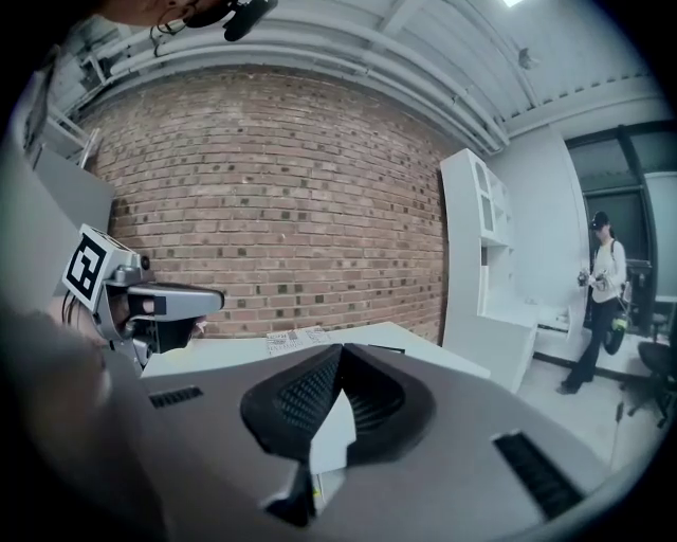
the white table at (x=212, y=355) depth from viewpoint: 46 centimetres
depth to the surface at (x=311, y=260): 78 centimetres
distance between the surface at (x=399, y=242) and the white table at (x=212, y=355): 111 centimetres
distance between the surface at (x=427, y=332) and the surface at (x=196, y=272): 150 centimetres
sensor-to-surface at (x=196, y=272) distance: 57 centimetres
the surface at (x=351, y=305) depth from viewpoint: 86 centimetres
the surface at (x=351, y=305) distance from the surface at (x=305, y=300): 26 centimetres
